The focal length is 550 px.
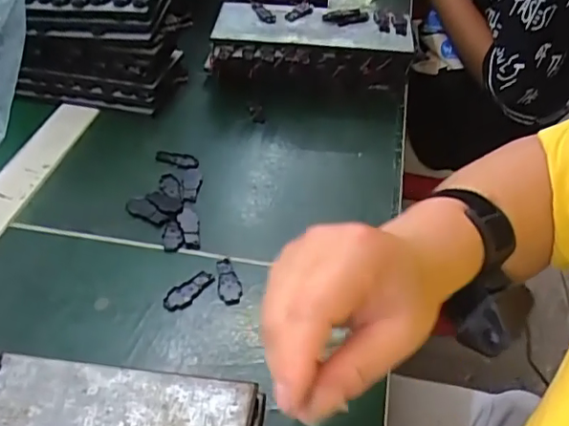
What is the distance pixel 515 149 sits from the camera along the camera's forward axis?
1.266 feet

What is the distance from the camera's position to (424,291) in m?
0.261

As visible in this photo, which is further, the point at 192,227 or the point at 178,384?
the point at 192,227

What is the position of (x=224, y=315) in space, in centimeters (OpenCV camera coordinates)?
(-4.0, 6.9, 36.8)

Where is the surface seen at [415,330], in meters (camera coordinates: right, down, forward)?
(0.058, 0.052, 0.242)

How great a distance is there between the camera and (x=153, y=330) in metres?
0.362

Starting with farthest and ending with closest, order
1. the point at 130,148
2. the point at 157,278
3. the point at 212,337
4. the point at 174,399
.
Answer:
the point at 130,148 → the point at 157,278 → the point at 212,337 → the point at 174,399

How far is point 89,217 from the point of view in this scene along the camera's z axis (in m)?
0.438

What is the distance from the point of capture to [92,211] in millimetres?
443

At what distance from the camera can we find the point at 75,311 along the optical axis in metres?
0.376

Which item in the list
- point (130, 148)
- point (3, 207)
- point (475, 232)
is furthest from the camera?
point (130, 148)

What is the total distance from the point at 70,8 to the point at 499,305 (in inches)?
18.19

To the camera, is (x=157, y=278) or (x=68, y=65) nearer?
(x=157, y=278)

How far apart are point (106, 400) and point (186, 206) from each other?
199mm

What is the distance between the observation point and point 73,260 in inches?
16.18

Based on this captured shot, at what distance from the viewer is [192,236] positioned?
0.422m

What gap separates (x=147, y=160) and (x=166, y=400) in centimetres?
27.7

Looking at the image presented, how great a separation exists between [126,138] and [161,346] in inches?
9.36

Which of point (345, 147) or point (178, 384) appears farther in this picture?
point (345, 147)

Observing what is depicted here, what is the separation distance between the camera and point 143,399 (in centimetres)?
27.2

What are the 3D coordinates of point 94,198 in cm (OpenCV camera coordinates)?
(-15.4, -1.2, 45.4)

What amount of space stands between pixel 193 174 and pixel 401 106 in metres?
0.229

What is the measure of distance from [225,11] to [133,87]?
0.132 meters
